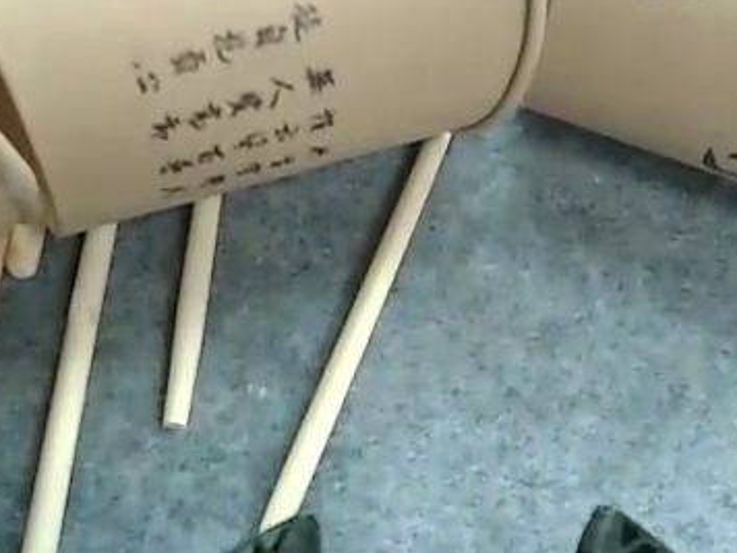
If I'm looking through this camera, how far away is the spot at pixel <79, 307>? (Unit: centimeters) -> 17.6 cm
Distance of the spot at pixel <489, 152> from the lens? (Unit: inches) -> 8.3 in
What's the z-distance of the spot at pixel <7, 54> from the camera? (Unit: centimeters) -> 14.2 cm
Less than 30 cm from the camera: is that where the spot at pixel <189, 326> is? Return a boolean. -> true
